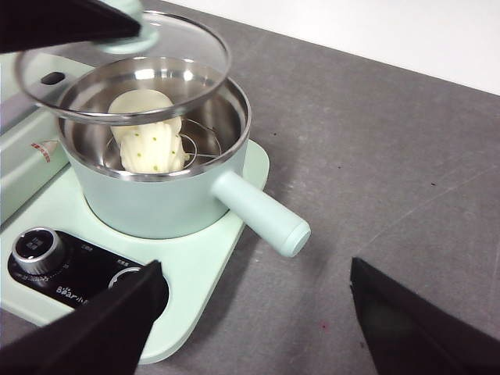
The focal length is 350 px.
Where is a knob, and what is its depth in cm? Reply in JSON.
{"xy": [37, 250], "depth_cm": 27.0}
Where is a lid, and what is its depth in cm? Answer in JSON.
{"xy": [188, 66], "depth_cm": 33.7}
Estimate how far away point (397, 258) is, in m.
0.390
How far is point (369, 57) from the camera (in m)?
0.678
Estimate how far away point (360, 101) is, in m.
0.580
